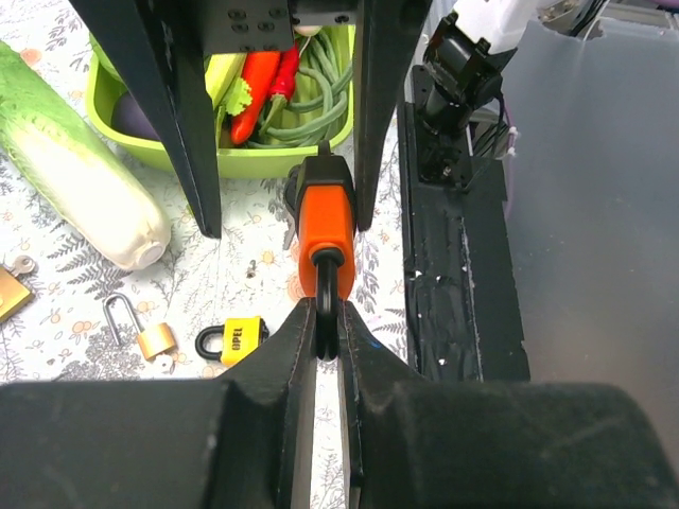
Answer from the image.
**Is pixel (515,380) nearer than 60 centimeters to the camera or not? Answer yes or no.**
yes

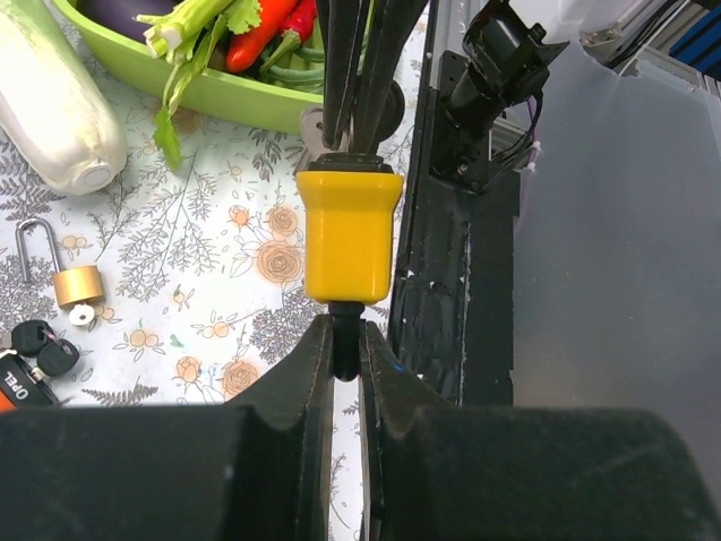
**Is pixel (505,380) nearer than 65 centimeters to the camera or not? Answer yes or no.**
yes

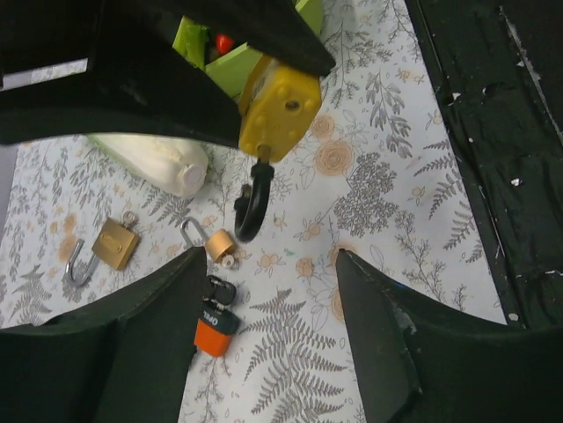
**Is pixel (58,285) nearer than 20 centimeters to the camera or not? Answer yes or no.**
no

